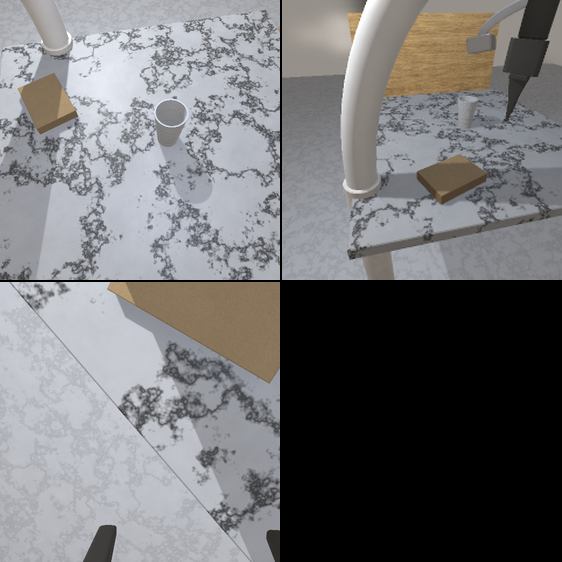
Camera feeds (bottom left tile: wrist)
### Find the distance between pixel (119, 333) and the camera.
306 millimeters

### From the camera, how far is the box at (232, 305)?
260 millimeters

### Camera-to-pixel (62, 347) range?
1092 millimeters

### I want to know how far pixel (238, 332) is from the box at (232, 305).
20 millimeters

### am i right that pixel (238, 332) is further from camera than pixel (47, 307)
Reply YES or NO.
NO

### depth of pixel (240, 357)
268 millimeters

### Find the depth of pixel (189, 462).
324 millimeters

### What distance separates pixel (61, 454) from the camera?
1180 millimeters

